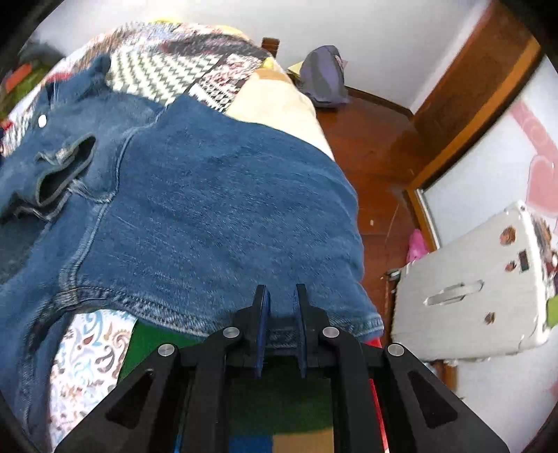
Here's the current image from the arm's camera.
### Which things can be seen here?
A denim garment, patterned fabric, a black gripper, a dark grey bag, a reddish-brown floor and a white panel with a handle slot.

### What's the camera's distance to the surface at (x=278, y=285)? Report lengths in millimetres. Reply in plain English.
Maybe 126mm.

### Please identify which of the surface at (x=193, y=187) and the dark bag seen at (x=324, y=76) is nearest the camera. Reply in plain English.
The surface at (x=193, y=187), it seems.

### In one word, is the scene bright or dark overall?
Bright

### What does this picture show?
A blue denim garment is spread over colourful patterned fabric in a room, with a black gripper reaching in from the bottom of the view.

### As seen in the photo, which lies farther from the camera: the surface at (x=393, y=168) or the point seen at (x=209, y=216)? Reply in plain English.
The surface at (x=393, y=168), I'd say.

